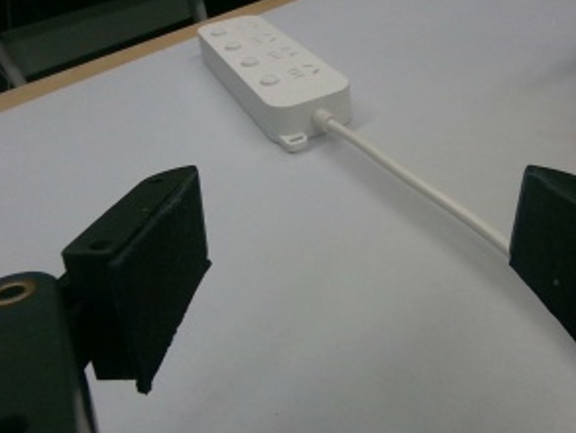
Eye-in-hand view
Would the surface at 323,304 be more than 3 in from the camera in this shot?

yes

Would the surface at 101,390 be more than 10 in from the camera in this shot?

no

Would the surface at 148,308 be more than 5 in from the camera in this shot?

no

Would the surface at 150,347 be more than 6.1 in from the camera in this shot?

no

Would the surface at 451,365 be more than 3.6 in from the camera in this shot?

yes

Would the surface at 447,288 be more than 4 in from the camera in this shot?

yes

